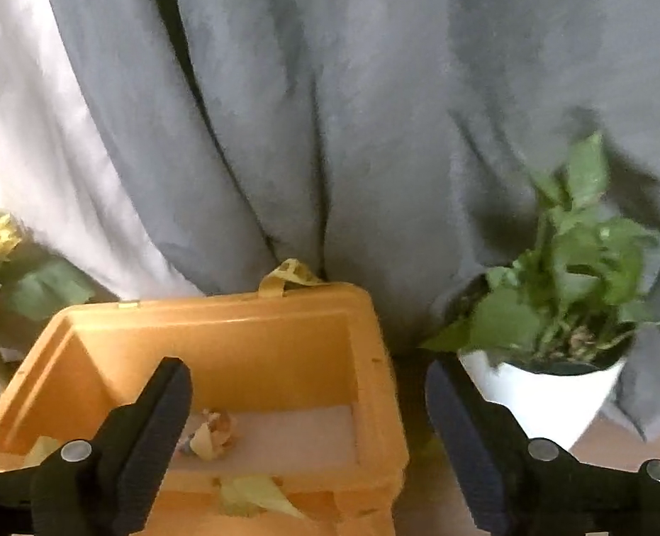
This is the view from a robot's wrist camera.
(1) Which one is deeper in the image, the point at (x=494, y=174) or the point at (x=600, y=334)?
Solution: the point at (x=494, y=174)
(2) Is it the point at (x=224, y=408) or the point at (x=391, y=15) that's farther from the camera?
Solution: the point at (x=224, y=408)
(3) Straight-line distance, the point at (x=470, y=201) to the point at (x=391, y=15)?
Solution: 0.221 meters
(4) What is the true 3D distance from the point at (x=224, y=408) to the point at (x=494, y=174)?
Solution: 0.344 meters
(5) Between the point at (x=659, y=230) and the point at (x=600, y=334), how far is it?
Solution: 0.123 meters
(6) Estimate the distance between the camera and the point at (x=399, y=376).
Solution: 0.461 meters
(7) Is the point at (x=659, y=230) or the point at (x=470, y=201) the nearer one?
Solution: the point at (x=659, y=230)
